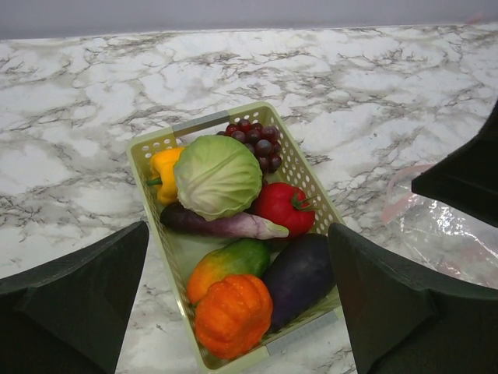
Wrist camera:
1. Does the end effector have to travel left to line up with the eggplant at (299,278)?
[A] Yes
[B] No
[B] No
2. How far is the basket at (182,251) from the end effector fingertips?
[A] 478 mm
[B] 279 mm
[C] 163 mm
[B] 279 mm
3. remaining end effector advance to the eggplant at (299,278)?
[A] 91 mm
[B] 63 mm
[B] 63 mm
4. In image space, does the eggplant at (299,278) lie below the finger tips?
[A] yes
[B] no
[A] yes
